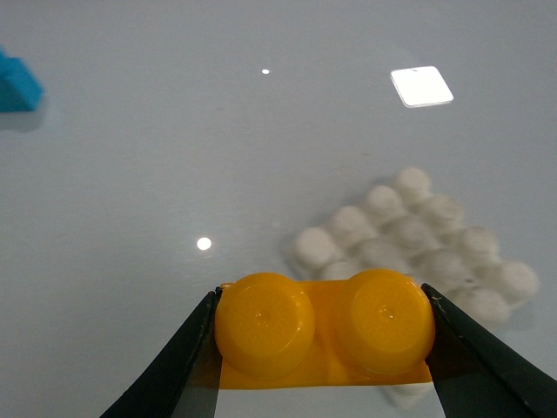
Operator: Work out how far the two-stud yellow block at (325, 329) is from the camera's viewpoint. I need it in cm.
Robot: 9.4
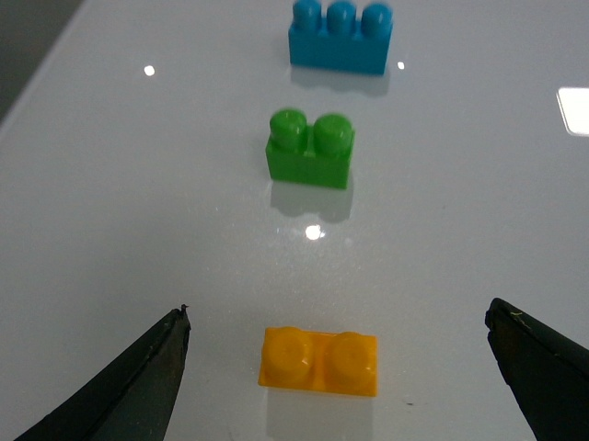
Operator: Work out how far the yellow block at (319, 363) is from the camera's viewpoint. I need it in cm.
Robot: 19.0
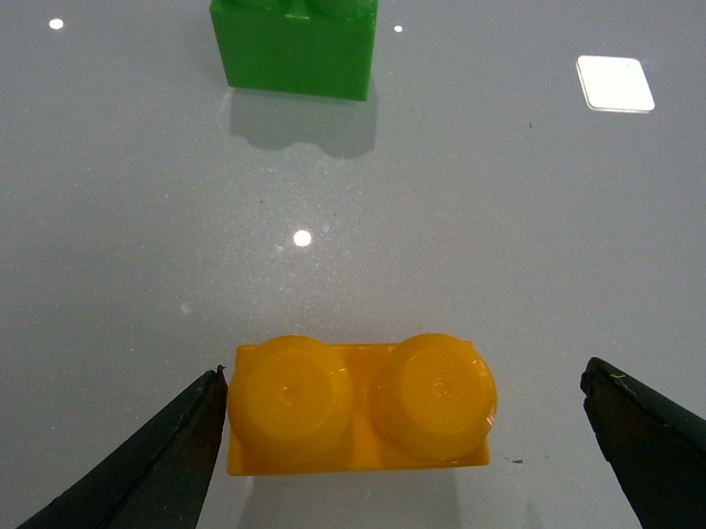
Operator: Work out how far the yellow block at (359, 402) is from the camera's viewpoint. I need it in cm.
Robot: 10.0
